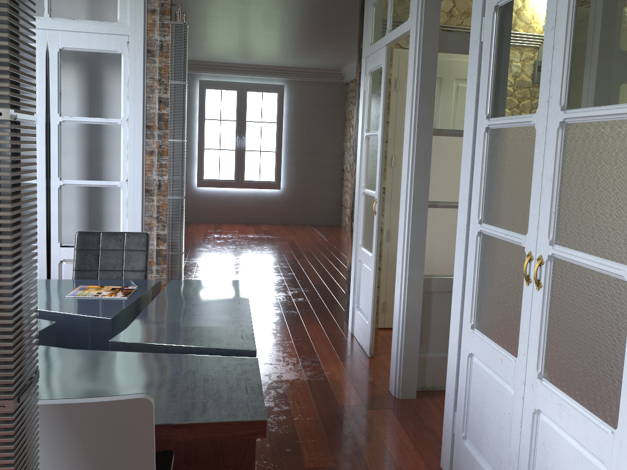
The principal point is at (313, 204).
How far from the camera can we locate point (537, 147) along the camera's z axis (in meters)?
1.84

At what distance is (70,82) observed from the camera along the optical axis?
398 cm

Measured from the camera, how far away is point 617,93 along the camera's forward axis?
4.91ft

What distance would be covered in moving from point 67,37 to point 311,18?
3.37m

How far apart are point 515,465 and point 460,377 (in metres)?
0.49

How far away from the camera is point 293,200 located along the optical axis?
34.8 ft

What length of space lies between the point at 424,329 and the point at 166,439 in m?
2.10

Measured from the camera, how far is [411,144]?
3.10 m

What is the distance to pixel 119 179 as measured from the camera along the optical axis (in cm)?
411

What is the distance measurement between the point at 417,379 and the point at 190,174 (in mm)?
7689

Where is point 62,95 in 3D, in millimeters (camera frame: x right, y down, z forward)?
(-1846, -805, 3981)

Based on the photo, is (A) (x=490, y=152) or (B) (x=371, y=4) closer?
(A) (x=490, y=152)

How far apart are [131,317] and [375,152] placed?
80.0 inches

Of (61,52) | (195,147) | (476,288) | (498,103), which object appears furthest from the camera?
(195,147)

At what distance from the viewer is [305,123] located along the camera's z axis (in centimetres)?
1049

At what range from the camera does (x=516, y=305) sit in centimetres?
198

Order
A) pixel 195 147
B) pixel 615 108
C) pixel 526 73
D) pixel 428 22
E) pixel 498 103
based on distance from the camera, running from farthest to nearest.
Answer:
1. pixel 195 147
2. pixel 428 22
3. pixel 498 103
4. pixel 526 73
5. pixel 615 108

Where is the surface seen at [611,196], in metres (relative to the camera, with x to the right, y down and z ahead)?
(0.83, -0.02, 1.51)

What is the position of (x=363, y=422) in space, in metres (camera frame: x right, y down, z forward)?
(0.27, 1.18, 2.94)

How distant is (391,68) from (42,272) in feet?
9.82

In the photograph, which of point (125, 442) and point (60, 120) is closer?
point (125, 442)

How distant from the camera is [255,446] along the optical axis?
2045 millimetres

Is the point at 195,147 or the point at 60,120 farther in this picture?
the point at 195,147
